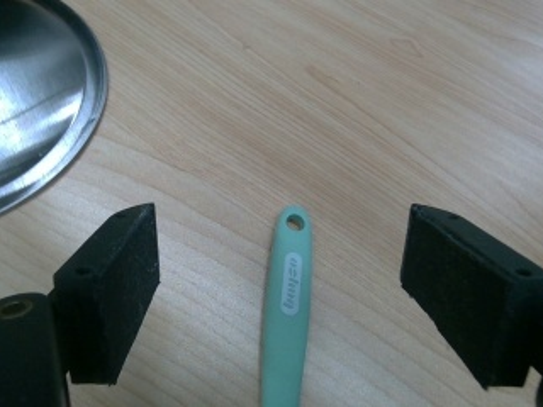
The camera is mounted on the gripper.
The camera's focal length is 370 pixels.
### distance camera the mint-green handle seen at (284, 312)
Its depth is about 14.2 cm.

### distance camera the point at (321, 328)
Its depth is about 15.0 cm.

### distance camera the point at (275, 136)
Its depth is about 18.2 cm.

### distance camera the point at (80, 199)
Its depth is about 14.8 cm.

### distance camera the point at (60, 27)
Its depth is about 17.7 cm.

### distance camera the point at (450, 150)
Its depth is about 20.2 cm.

